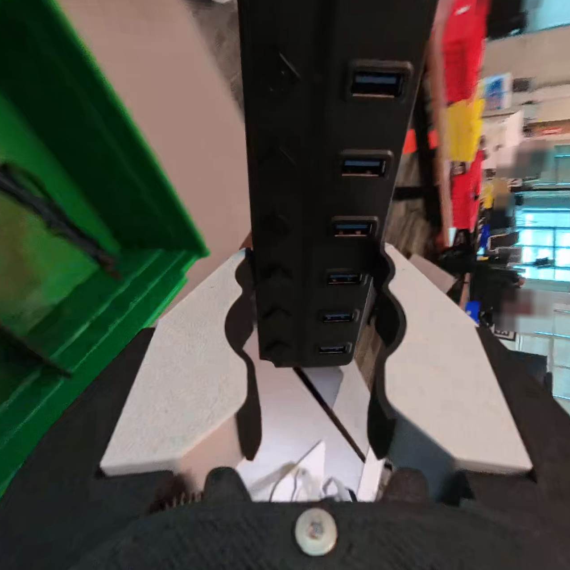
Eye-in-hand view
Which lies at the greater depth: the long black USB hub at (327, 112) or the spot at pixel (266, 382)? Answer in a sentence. The spot at pixel (266, 382) is more distant.
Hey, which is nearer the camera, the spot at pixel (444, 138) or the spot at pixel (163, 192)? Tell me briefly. The spot at pixel (163, 192), it seems.
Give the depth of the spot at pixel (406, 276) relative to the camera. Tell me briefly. Approximately 10.8 cm.
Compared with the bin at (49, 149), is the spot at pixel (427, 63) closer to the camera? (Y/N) N
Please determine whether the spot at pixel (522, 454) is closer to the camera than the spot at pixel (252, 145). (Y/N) Y
